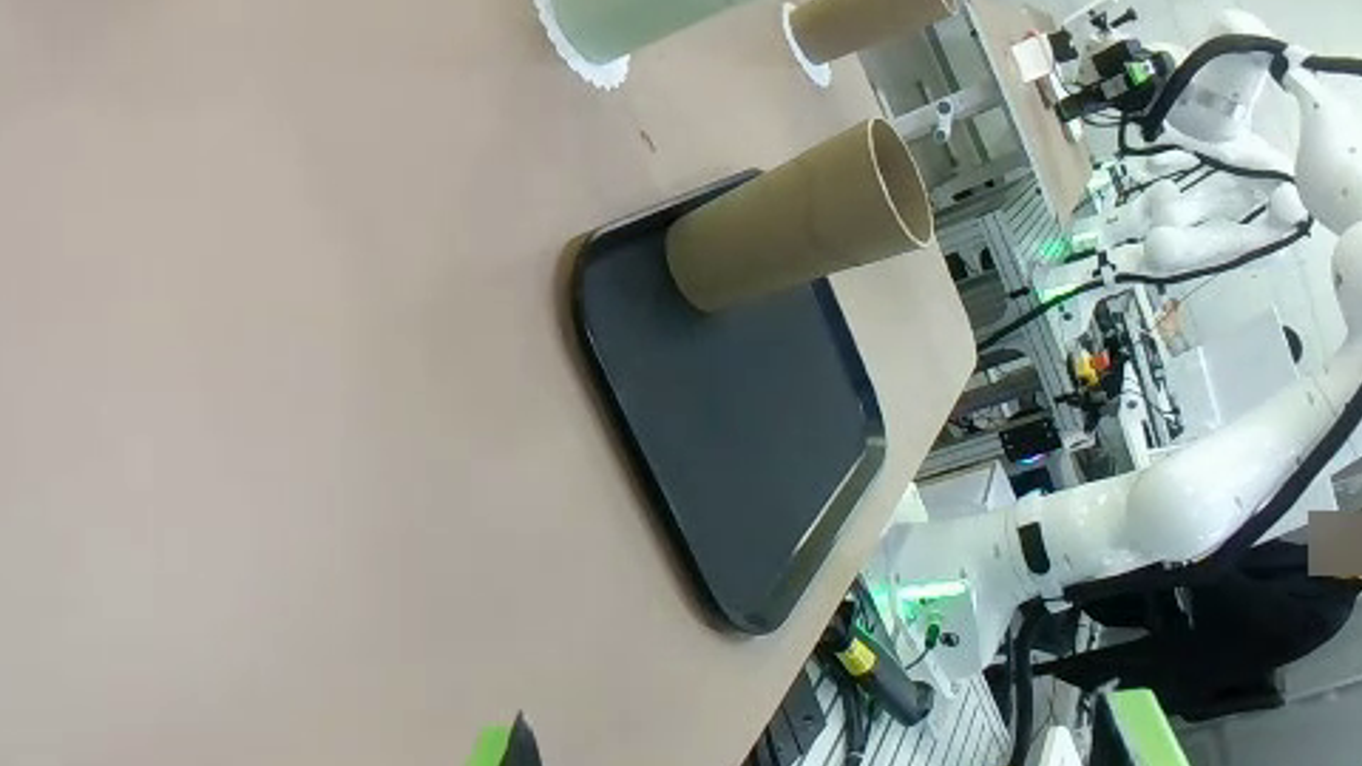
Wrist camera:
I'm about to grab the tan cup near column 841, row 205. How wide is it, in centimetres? 7 cm.
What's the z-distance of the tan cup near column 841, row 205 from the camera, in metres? 0.59 m.
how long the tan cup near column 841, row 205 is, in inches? 7 in.
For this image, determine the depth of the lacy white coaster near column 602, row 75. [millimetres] 662 mm.
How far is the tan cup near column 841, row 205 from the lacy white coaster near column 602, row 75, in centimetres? 20 cm.
